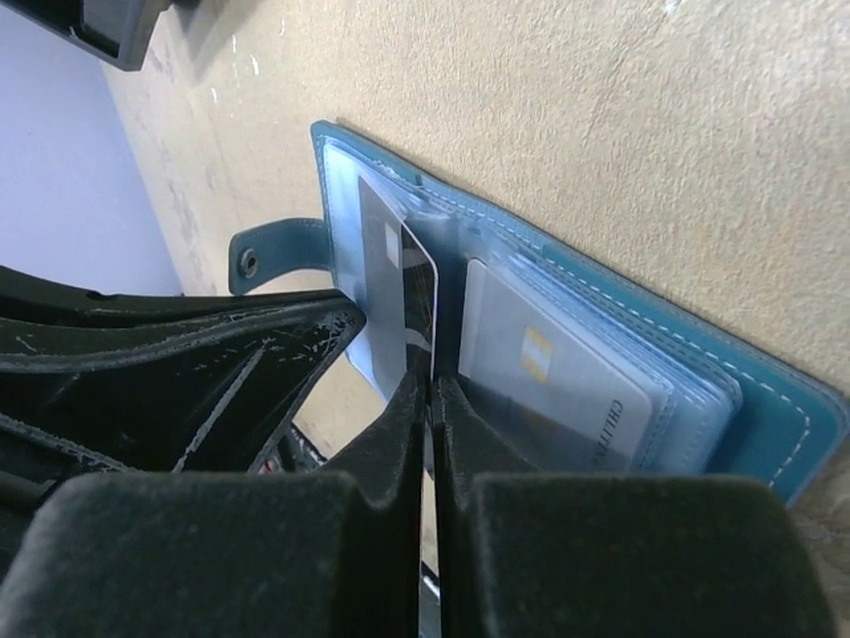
(1) the fingertips are the origin. camera axes are x forward, y left, z up. where is the white VIP credit card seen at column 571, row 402, in m?
Solution: (-0.045, -0.029, 0.001)
